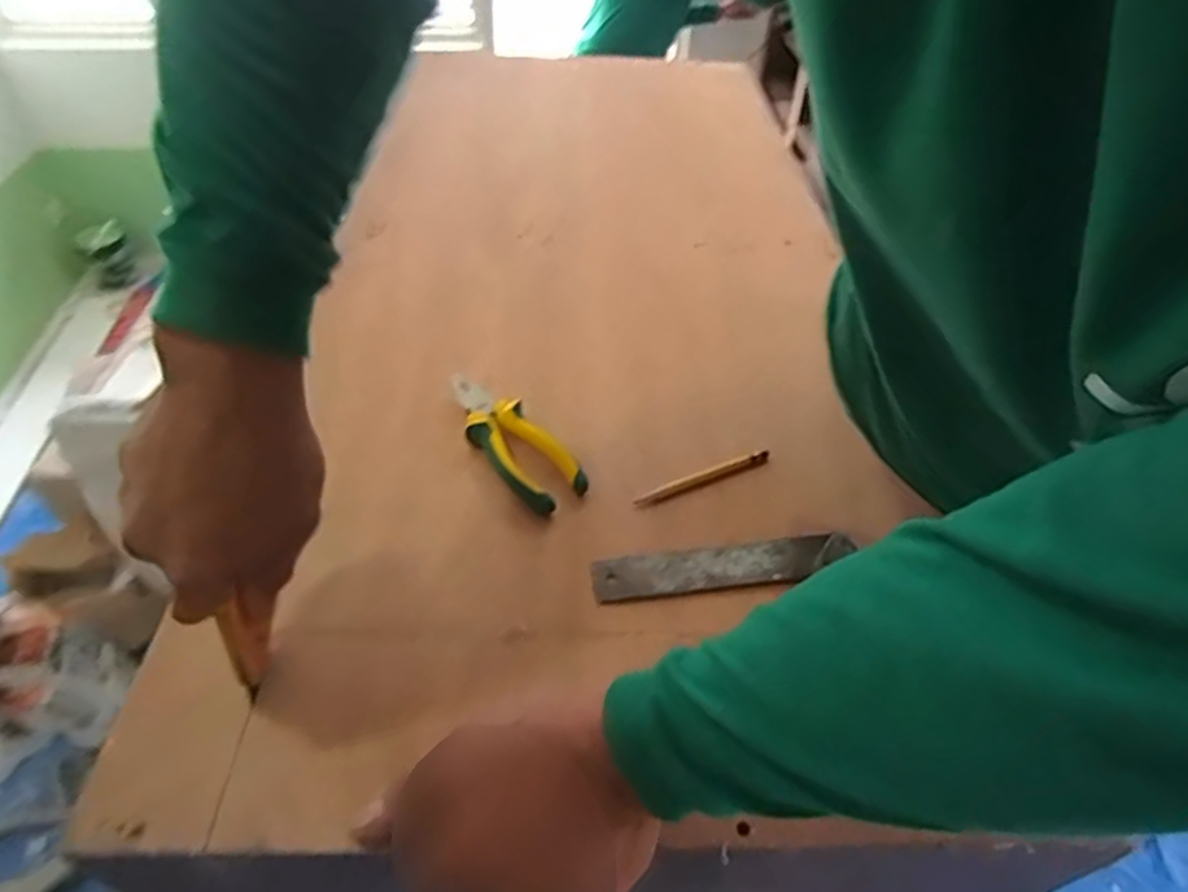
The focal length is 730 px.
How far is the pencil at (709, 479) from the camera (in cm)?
56.8
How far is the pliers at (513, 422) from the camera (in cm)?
57.8
